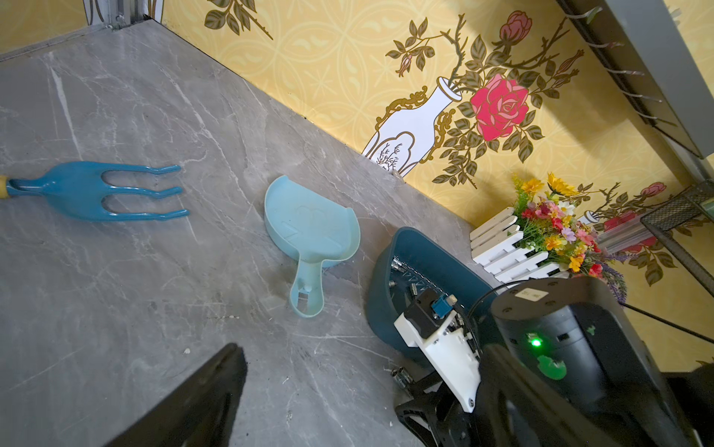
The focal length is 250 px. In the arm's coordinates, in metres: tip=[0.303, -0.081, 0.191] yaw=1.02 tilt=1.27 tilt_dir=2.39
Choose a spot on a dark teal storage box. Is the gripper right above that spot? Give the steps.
Dark teal storage box: pixel (412, 247)
Going straight down, the gripper lands at: (240, 416)
Offset right in the image ~ 0.198 m
Offset up in the image ~ 0.213 m
Image right, in the arm's axes = (cos(yaw), sin(yaw)) = (cos(1.02), sin(1.02)) = (0.523, 0.852)
Image up, in the arm's axes = (-sin(yaw), cos(yaw)) = (-0.852, 0.523)
Move = offset right * image right + offset up * image up = 0.198 * (0.523, 0.852) + 0.213 * (-0.852, 0.523) = (-0.078, 0.280) m
New position = tip + move = (0.303, -0.081) + (-0.078, 0.280) = (0.225, 0.199) m
Distance to move = sqrt((-0.078)**2 + 0.280**2) = 0.291 m
Lined up (within 0.02 m)? 0.291 >= 0.02, so no
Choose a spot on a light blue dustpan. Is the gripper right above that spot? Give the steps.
Light blue dustpan: pixel (313, 228)
Going straight down, the gripper lands at: (240, 416)
Offset right in the image ~ 0.040 m
Offset up in the image ~ 0.210 m
Image right, in the arm's axes = (cos(yaw), sin(yaw)) = (cos(1.02), sin(1.02)) = (0.523, 0.852)
Image up, in the arm's axes = (-sin(yaw), cos(yaw)) = (-0.852, 0.523)
Move = offset right * image right + offset up * image up = 0.040 * (0.523, 0.852) + 0.210 * (-0.852, 0.523) = (-0.158, 0.144) m
New position = tip + move = (0.303, -0.081) + (-0.158, 0.144) = (0.145, 0.063) m
Distance to move = sqrt((-0.158)**2 + 0.144**2) = 0.214 m
Lined up (within 0.02 m)? 0.214 >= 0.02, so no
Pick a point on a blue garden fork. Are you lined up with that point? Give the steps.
Blue garden fork: pixel (73, 187)
Going straight down, the gripper lands at: (240, 416)
Offset right in the image ~ -0.194 m
Offset up in the image ~ 0.145 m
Image right, in the arm's axes = (cos(yaw), sin(yaw)) = (cos(1.02), sin(1.02)) = (0.523, 0.852)
Image up, in the arm's axes = (-sin(yaw), cos(yaw)) = (-0.852, 0.523)
Move = offset right * image right + offset up * image up = -0.194 * (0.523, 0.852) + 0.145 * (-0.852, 0.523) = (-0.225, -0.089) m
New position = tip + move = (0.303, -0.081) + (-0.225, -0.089) = (0.078, -0.170) m
Distance to move = sqrt((-0.225)**2 + (-0.089)**2) = 0.242 m
Lined up (within 0.02 m)? 0.242 >= 0.02, so no
